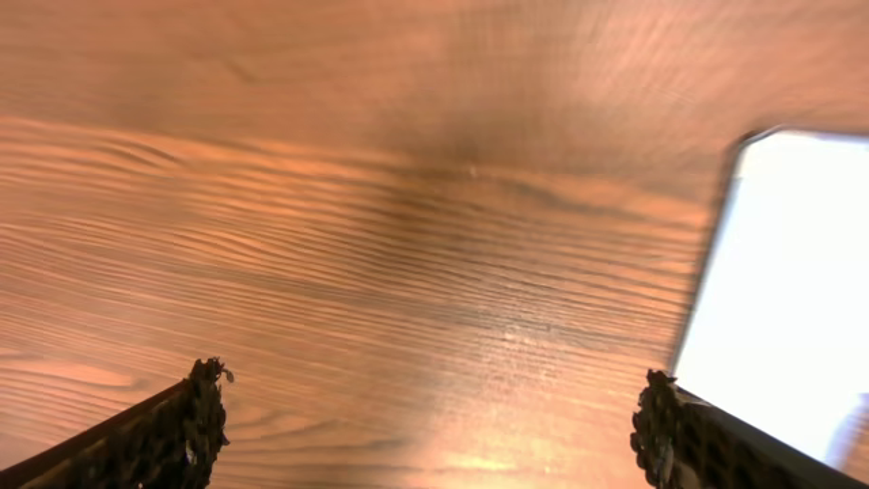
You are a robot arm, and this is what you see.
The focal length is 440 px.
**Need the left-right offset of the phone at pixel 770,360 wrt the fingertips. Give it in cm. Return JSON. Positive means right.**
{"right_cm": 16}

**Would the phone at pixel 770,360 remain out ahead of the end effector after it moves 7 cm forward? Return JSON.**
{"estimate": true}

